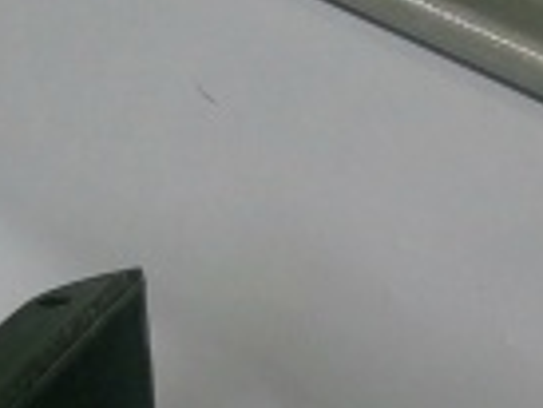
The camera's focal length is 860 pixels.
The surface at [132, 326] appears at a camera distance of 0.093 metres.
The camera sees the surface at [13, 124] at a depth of 0.166 metres.
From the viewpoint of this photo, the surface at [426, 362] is 0.131 metres away.
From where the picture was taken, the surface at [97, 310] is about 0.087 metres away.
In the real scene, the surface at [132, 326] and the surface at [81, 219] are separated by 0.061 metres, point to point.
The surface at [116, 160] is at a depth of 0.160 metres.
